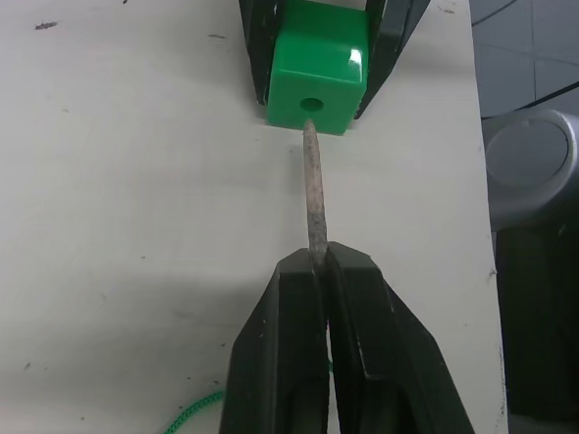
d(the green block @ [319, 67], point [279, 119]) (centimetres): 2.4
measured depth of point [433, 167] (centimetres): 13.6
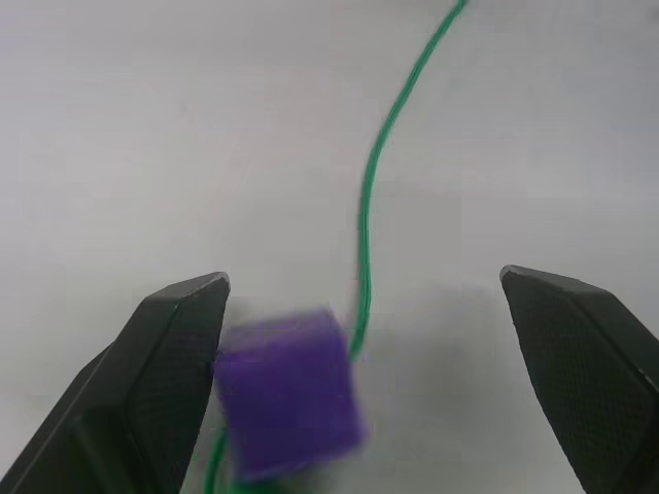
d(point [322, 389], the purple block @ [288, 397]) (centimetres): 0.7
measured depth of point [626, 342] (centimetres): 6.3
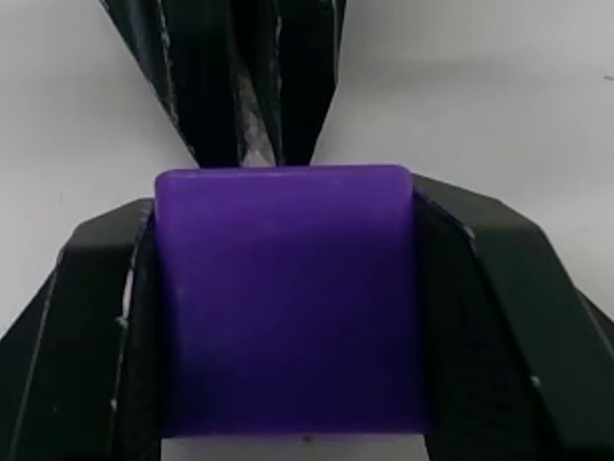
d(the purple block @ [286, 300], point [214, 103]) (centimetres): 2.5
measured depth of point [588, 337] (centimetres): 6.8
